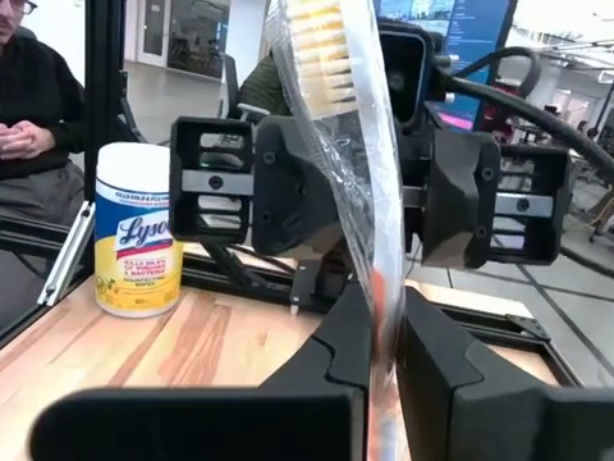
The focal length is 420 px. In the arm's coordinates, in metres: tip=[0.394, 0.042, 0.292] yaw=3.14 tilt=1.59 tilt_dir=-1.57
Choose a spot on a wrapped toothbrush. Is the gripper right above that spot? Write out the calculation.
Wrapped toothbrush: at (344, 115)
Where the gripper would land: below the picture
Gap right in the picture ≈ -0.020 m
Gap up in the picture ≈ 0.002 m
Picture right, in the arm's axes = (cos(yaw), sin(yaw)) = (cos(3.14), sin(3.14)) = (-1.000, 0.002)
Picture up, in the arm's axes = (-sin(yaw), cos(yaw)) = (-0.002, -1.000)
Move = gap right · picture right + gap up · picture up = -0.020 · (-1.000, 0.002) + 0.002 · (-0.002, -1.000) = (0.020, -0.002) m
Goal = tip + move = (0.394, 0.042) + (0.020, -0.002) = (0.414, 0.040) m
Distance to move = √(0.020² + (-0.002)²) = 0.02010 m
Lined up (within 0.02 m)? 0.02010 ≥ 0.02, so no
